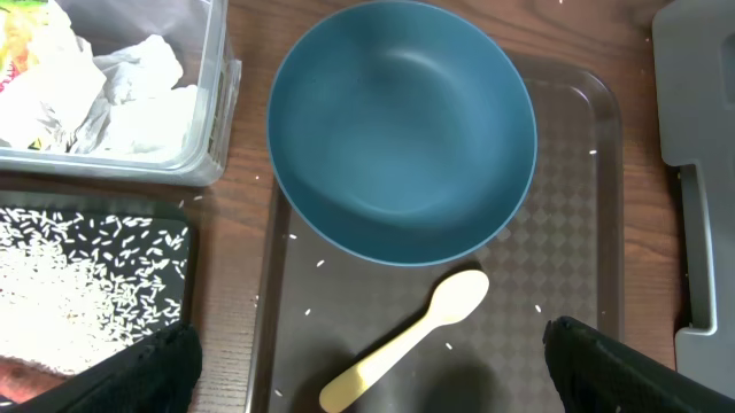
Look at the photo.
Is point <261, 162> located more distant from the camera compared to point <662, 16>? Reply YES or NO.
NO.
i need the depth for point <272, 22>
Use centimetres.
32.0 cm.
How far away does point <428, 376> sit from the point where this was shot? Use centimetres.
29.6 cm.
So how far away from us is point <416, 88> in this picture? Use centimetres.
32.3 cm.
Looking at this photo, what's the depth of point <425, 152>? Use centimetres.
31.9 cm.
